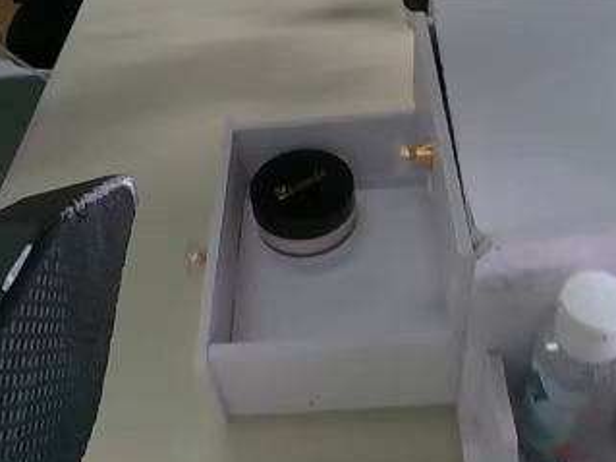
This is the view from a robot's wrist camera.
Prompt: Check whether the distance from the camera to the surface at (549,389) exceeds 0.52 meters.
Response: No

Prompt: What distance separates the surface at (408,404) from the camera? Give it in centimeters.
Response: 33.8 centimeters

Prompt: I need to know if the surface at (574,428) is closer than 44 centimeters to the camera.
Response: Yes

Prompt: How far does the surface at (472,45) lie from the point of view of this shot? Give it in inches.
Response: 12.7 inches

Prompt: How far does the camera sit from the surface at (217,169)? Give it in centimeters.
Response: 45.2 centimeters

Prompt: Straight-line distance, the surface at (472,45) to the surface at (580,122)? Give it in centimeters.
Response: 6.4 centimeters

